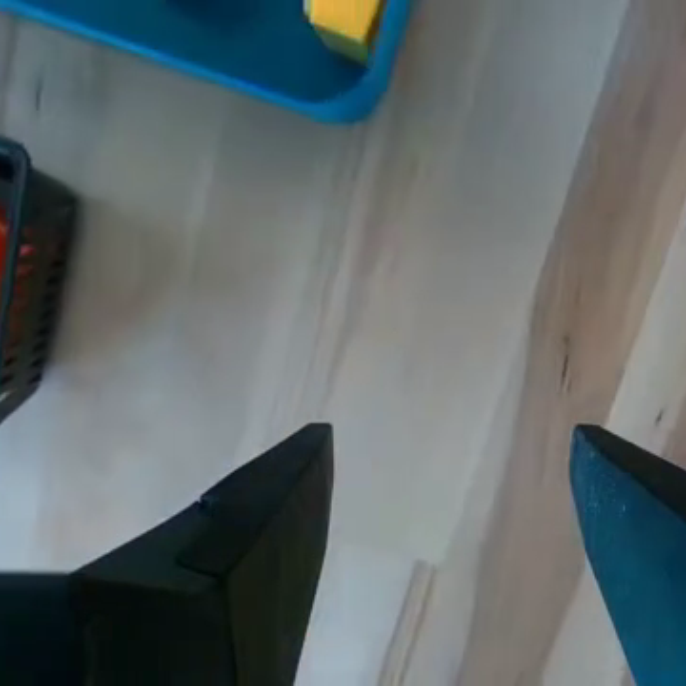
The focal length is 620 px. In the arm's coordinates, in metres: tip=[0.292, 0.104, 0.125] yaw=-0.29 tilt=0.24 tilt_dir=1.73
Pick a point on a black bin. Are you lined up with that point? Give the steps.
Black bin: pixel (10, 286)
Going straight down, the gripper lands at: (470, 350)
Gap right in the picture: about -0.150 m
Gap up in the picture: about 0.027 m
Picture right, in the arm's axes = (cos(yaw), sin(yaw)) = (cos(-0.29), sin(-0.29)) = (0.958, -0.286)
Picture up, in the arm's axes = (-sin(yaw), cos(yaw)) = (0.286, 0.958)
Move = gap right * picture right + gap up * picture up = -0.150 * (0.958, -0.286) + 0.027 * (0.286, 0.958) = (-0.136, 0.069) m
Target = tip + move = (0.292, 0.104) + (-0.136, 0.069) = (0.156, 0.173) m
Length of the move = sqrt((-0.136)^2 + 0.069^2) = 0.153 m
Lined up (within 0.02 m)? 0.153 >= 0.02, so no
